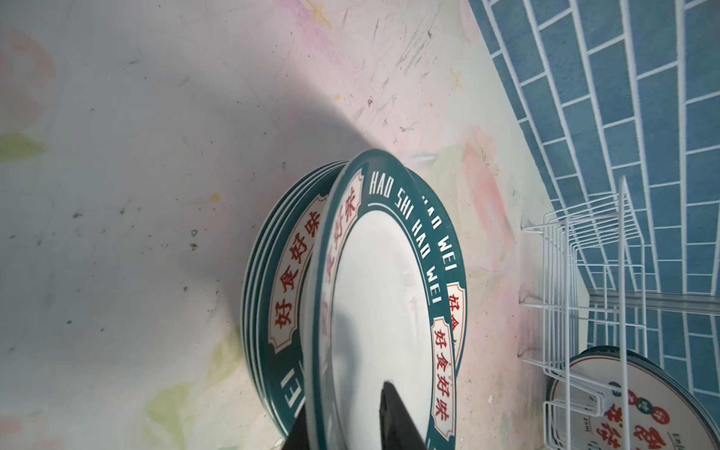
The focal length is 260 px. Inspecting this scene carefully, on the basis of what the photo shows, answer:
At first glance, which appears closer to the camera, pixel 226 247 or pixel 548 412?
pixel 226 247

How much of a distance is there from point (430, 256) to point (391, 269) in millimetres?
43

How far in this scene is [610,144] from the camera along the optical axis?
1.504 ft

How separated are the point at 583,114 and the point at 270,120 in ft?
1.679

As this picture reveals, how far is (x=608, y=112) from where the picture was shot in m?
0.426

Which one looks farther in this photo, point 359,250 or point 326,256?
point 359,250

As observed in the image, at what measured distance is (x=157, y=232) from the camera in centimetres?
11.7

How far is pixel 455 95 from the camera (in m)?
0.320

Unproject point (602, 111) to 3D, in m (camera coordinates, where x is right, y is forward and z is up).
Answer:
(0.377, 0.427, 0.162)

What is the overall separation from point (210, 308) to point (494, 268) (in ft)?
1.125

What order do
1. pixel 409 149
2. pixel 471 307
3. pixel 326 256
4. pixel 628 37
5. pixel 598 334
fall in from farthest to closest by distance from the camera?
1. pixel 598 334
2. pixel 628 37
3. pixel 471 307
4. pixel 409 149
5. pixel 326 256

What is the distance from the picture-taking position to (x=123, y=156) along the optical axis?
0.113 m

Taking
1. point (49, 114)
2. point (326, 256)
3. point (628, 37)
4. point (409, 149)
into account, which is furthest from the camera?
point (628, 37)

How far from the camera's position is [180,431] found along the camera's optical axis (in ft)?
0.365

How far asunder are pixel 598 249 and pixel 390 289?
74.0 cm

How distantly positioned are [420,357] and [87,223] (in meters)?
0.200

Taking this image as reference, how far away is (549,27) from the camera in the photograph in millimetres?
379

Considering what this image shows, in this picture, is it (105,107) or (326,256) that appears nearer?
(326,256)

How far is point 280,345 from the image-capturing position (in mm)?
114

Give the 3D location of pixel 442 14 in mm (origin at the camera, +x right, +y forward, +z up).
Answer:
(92, 314, 221)

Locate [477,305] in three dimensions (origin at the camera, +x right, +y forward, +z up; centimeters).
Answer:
(14.2, 31.0, -9.4)

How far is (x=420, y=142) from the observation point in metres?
0.264

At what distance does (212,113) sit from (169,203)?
2.00 inches
